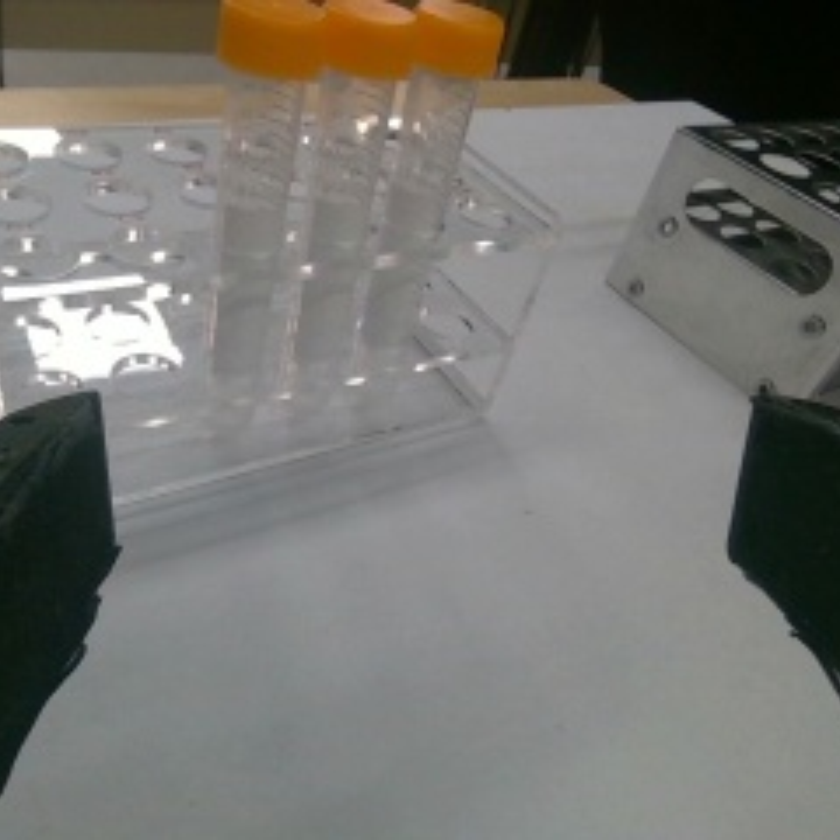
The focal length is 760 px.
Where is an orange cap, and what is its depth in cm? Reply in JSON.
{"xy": [267, 47], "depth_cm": 14.1}
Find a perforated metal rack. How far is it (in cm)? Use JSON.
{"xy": [757, 267], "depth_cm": 28.2}
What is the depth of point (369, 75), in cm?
15.5
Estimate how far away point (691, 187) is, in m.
0.297
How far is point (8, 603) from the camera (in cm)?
7.1
